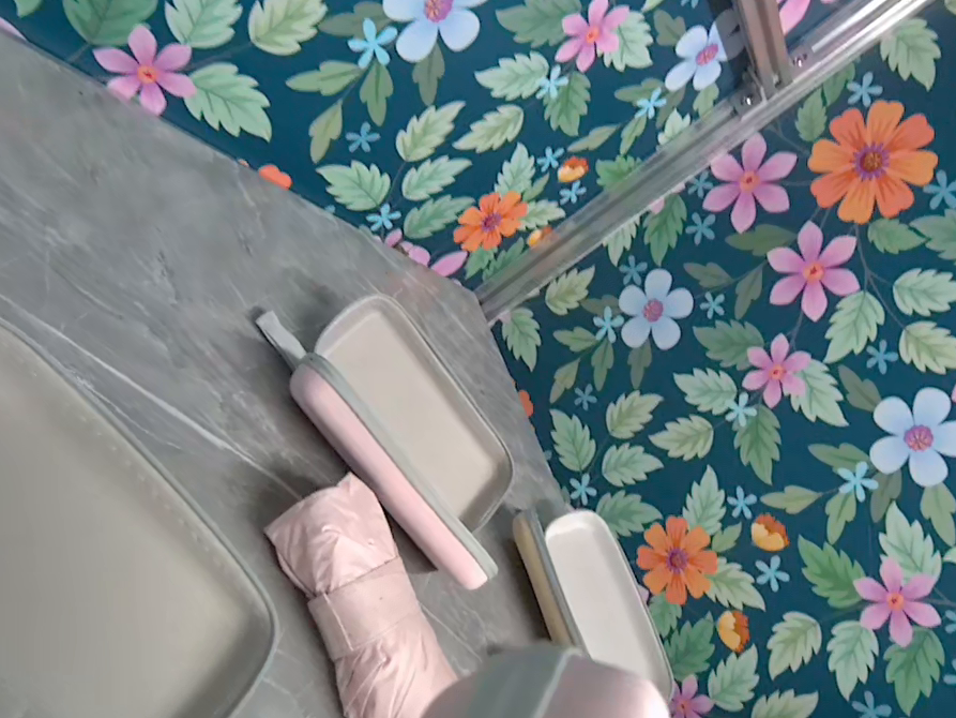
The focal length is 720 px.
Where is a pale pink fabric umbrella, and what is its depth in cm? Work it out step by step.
Pixel: (334, 544)
Edge pixels: (326, 649), (420, 607)
Span in the image = sqrt((420 - 326)^2 + (649 - 607)^2) = 103 px
True span: about 5.1 cm
Depth = focal length * true span / span in the image = 720 * 5.1 / 103 = 35.7 cm
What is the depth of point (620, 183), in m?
0.828
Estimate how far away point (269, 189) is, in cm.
55.7
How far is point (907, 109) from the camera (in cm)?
73.7
